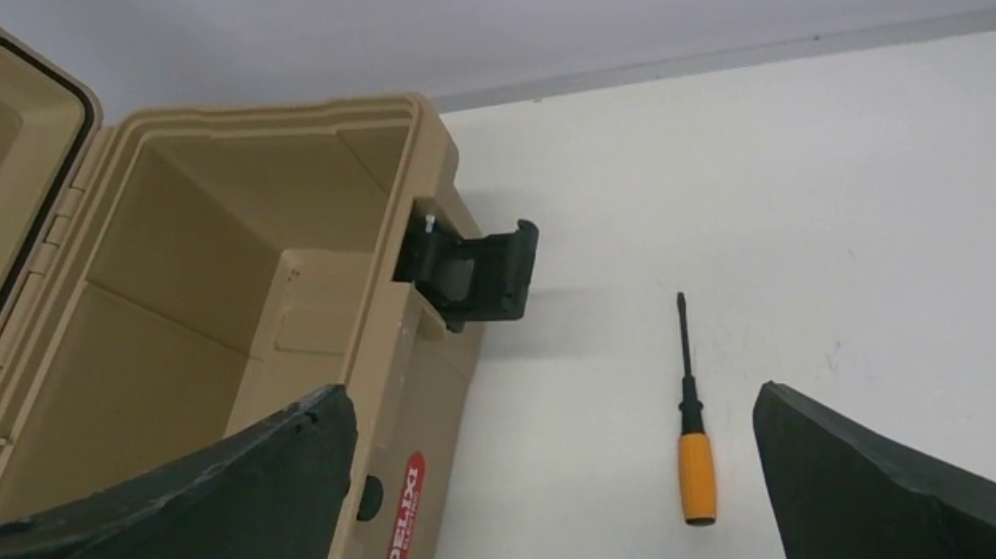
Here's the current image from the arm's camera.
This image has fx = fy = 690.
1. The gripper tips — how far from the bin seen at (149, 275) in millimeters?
Approximately 412 mm.
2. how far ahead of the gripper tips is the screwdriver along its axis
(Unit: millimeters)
Approximately 126 mm.
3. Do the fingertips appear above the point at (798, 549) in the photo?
Yes.
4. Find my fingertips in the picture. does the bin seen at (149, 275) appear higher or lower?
Higher.
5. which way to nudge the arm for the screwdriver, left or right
Right.
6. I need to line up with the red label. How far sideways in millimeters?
91 mm to the left.
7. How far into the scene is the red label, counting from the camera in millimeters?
Approximately 409 mm.
